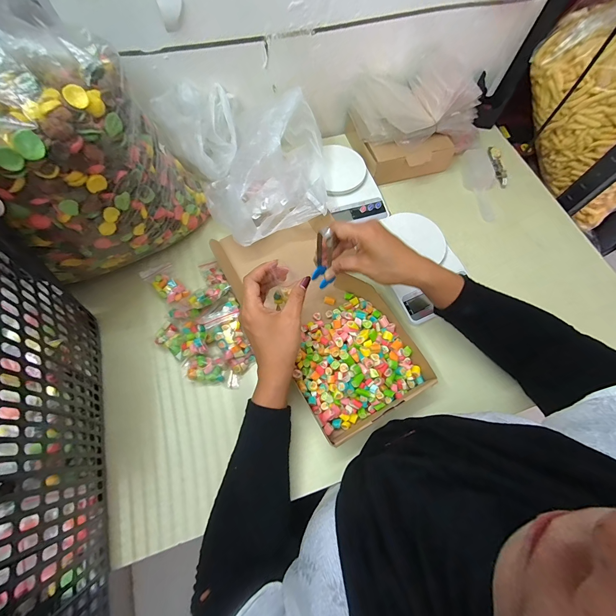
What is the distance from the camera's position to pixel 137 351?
1.445ft

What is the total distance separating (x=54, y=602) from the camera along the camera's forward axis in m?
0.234

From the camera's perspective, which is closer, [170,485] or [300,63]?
[170,485]

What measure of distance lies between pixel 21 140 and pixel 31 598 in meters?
0.352

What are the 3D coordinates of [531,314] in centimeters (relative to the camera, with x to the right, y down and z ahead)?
(28.1, 0.8, 37.3)

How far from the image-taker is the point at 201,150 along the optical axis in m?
0.486

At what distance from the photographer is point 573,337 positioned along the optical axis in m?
0.358

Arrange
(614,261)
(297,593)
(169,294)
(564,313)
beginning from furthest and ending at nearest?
(614,261) → (564,313) → (169,294) → (297,593)

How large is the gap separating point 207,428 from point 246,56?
0.559 m

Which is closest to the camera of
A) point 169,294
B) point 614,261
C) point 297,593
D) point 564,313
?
point 297,593

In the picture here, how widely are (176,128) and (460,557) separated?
23.21 inches

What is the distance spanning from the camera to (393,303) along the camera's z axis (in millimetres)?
483

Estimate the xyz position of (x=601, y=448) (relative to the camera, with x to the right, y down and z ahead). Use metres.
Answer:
(0.211, 0.101, 0.214)

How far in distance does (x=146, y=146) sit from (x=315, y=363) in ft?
1.147

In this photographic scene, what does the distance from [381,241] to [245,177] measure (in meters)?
0.215

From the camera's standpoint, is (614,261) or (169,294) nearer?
(169,294)

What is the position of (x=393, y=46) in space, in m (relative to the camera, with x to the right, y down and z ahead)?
(0.147, -0.450, 0.511)

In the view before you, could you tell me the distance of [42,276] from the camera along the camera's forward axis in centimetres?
33.2

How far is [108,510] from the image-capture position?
363 mm

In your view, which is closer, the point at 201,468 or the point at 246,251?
the point at 201,468

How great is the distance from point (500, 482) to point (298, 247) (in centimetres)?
41.1

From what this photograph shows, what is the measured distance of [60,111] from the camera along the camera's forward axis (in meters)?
0.267

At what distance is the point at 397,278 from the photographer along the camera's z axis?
36.0 centimetres
